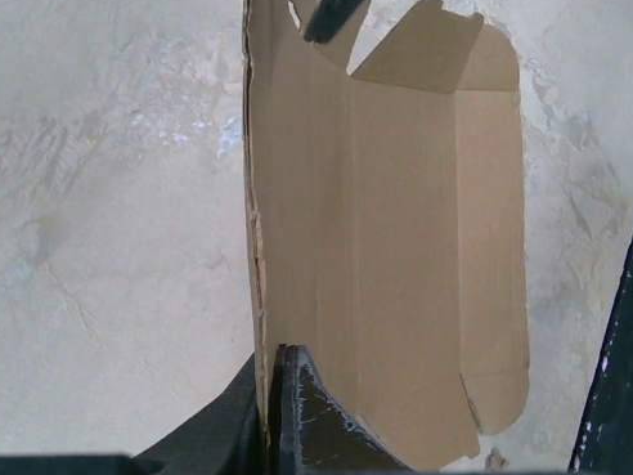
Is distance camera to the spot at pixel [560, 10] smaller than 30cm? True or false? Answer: False
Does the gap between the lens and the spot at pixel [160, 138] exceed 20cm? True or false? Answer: True
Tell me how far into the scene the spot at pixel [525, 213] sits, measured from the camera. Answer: 38.9cm
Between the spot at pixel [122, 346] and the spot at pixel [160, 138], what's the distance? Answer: 13.4cm
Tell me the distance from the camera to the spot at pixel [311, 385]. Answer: 11.2cm
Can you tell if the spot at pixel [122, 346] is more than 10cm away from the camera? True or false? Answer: True
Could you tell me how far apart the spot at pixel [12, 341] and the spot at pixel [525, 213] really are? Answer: 33.8cm
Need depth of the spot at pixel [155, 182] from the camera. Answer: 35.0cm
